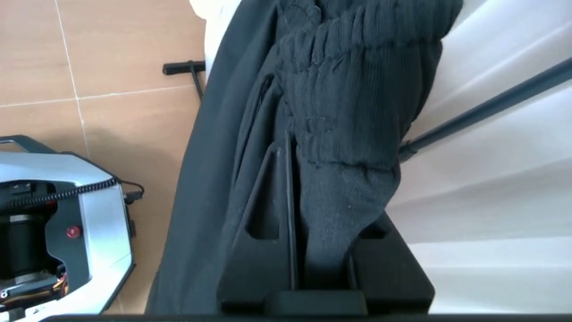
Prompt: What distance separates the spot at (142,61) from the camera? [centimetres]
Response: Around 121.8 centimeters.

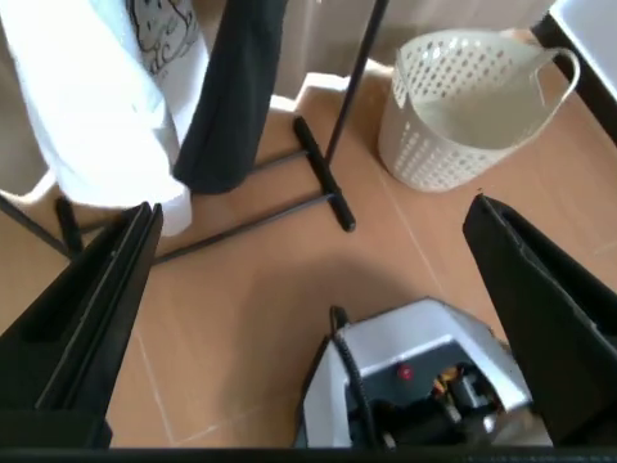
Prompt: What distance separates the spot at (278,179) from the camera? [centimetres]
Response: Around 132.9 centimeters.

